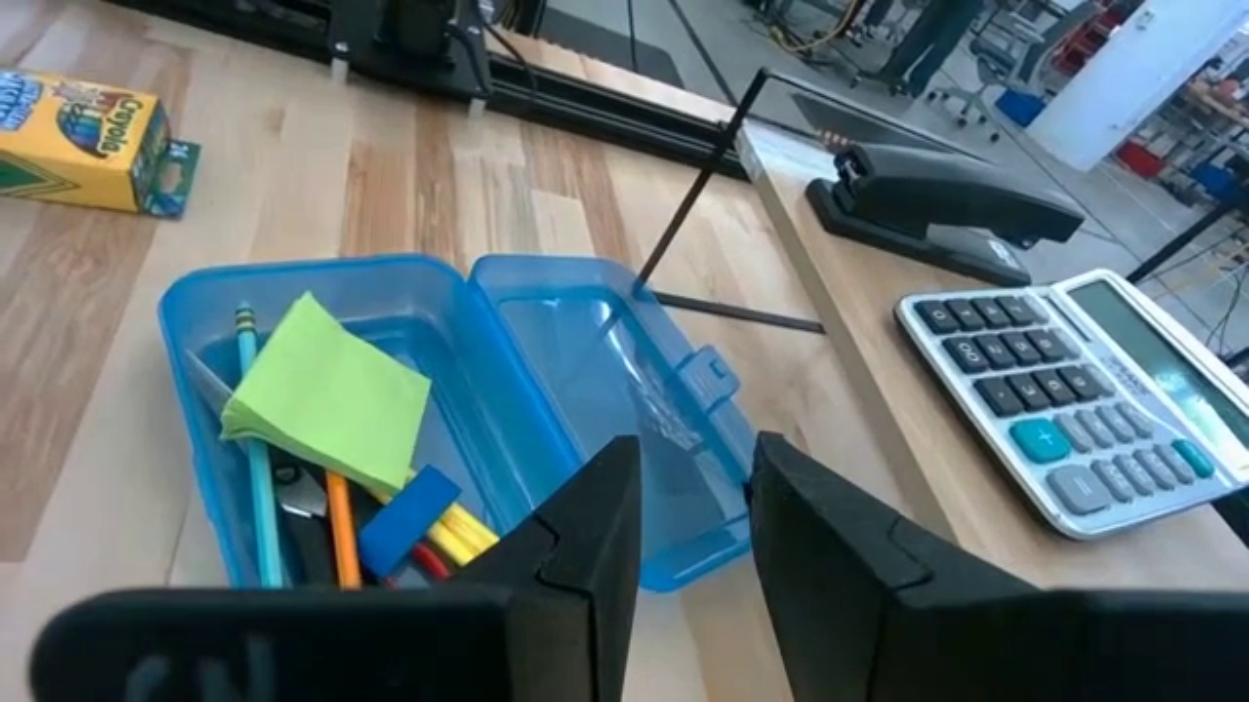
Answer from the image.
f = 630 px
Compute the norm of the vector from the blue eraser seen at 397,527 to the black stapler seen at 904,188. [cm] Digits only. 29.1
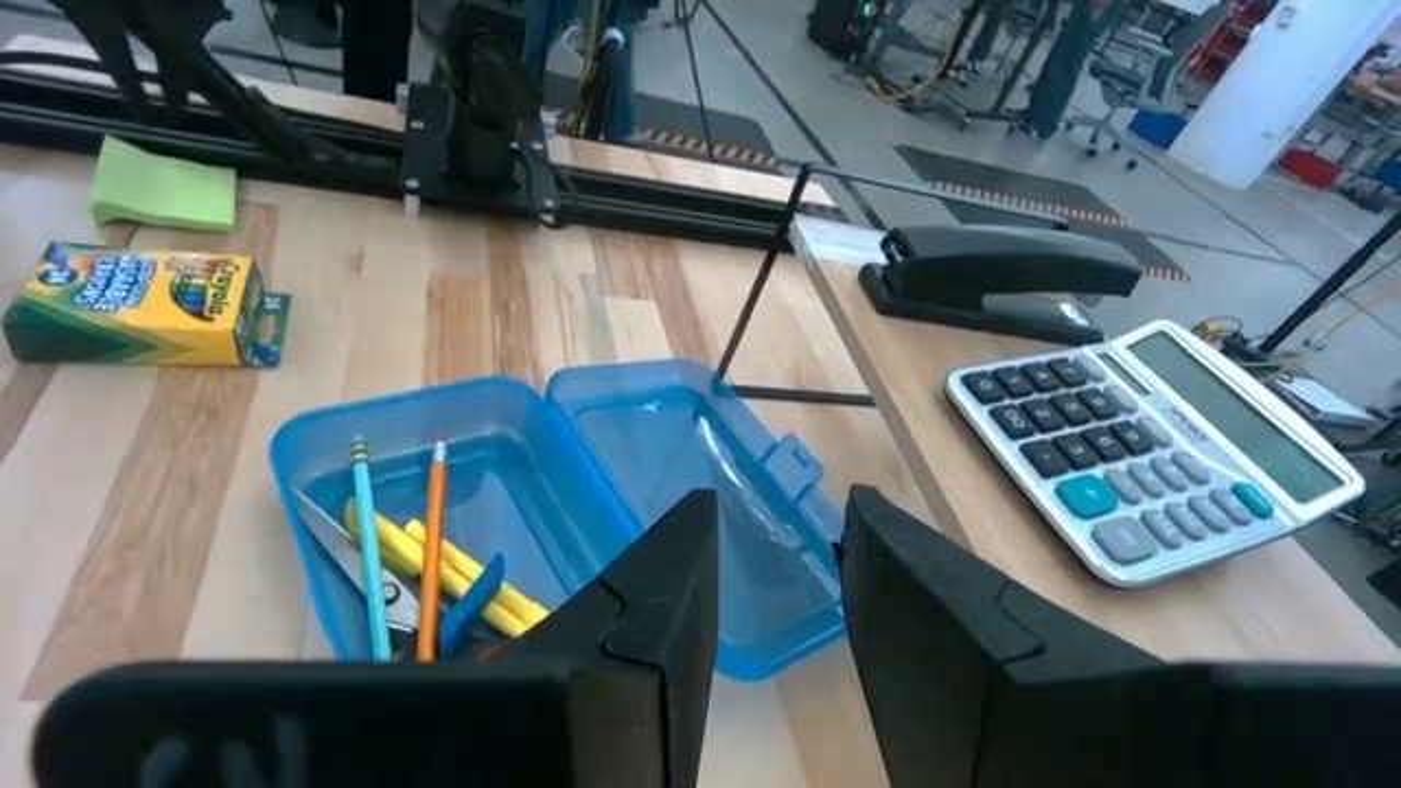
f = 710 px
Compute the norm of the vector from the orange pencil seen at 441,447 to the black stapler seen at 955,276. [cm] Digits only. 29.5
